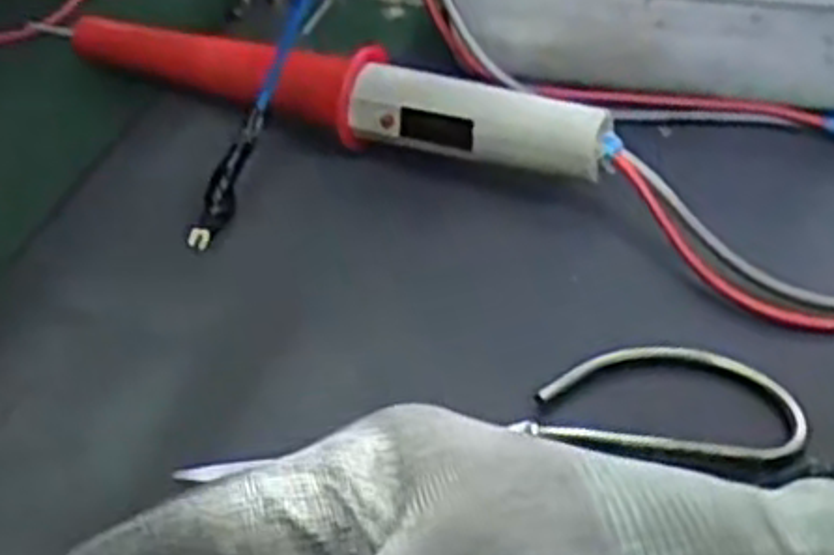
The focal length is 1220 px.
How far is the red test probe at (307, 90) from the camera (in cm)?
51.5
